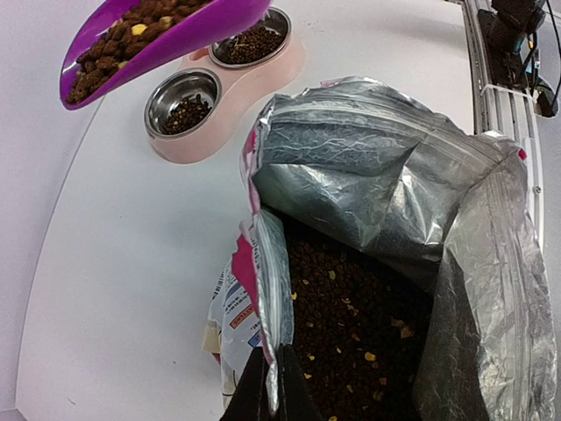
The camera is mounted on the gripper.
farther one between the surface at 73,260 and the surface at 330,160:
the surface at 73,260
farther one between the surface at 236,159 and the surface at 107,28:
the surface at 236,159
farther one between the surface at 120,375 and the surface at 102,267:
the surface at 102,267
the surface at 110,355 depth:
38.0 centimetres
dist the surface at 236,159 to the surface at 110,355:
36.7 centimetres
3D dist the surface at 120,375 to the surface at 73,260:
21.9 centimetres
